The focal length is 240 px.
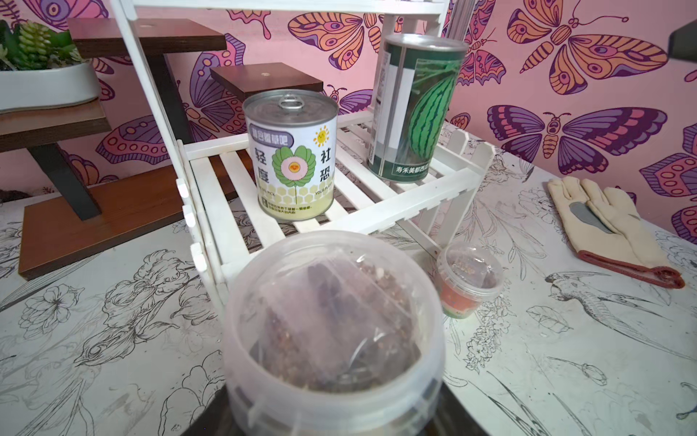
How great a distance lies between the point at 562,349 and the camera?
0.918 feet

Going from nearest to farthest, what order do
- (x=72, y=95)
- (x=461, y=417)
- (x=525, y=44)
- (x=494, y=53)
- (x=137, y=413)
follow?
1. (x=461, y=417)
2. (x=137, y=413)
3. (x=72, y=95)
4. (x=525, y=44)
5. (x=494, y=53)

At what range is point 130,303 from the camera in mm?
291

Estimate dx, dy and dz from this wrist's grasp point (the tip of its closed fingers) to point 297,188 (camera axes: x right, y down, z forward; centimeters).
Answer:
(-3.2, -6.9, 10.1)

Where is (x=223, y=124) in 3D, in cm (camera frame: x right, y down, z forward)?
(-25.2, -18.3, 54.0)

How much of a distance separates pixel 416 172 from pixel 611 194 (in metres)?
0.52

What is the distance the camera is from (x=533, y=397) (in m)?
0.24

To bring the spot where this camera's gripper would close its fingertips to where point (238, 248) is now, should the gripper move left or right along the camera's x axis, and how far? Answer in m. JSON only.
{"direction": "left", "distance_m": 0.078}

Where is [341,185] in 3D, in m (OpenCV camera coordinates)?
(0.004, -0.027, 0.258)

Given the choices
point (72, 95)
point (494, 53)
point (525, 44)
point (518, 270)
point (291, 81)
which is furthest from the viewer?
point (494, 53)

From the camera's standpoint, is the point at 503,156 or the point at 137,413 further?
the point at 503,156

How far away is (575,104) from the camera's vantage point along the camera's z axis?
0.54 m

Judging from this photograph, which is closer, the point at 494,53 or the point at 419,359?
the point at 419,359

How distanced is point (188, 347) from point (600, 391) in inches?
16.97

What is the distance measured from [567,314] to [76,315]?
592 mm

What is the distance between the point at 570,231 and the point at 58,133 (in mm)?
715

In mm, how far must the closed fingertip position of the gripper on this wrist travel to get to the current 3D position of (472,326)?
267

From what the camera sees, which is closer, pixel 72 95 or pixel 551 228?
pixel 72 95

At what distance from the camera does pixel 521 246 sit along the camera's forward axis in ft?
1.29

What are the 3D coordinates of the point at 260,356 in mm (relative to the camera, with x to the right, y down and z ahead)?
(-22, 38, 70)

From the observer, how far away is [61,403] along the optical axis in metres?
0.22

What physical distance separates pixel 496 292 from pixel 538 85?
0.59 m

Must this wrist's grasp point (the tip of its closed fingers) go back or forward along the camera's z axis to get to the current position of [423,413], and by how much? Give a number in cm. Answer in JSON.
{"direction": "back", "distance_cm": 3.3}

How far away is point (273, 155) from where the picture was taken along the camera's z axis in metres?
0.18

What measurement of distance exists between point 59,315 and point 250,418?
0.37 meters

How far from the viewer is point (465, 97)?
740 mm

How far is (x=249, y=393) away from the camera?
0.06m
